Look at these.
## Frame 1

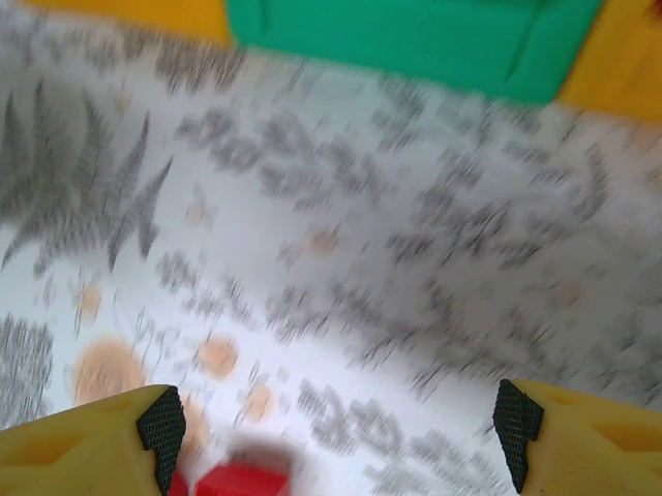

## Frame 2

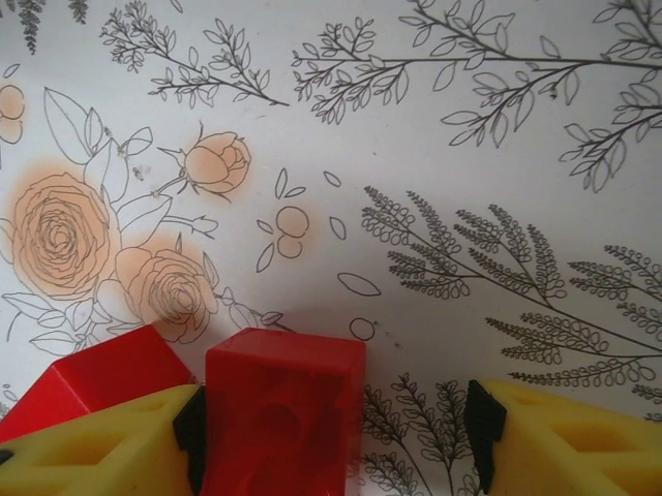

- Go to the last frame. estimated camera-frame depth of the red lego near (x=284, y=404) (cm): 8.5
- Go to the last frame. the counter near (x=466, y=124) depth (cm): 9.2
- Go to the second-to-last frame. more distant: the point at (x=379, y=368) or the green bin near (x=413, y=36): point at (x=379, y=368)
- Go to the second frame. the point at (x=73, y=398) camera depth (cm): 8.4
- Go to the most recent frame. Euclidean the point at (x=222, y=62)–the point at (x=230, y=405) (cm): 8.5
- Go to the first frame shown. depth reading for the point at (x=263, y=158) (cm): 18.4
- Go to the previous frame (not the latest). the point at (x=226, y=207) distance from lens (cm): 18.6
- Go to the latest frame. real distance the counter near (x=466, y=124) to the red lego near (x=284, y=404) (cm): 7.4
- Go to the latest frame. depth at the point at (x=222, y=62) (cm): 10.5
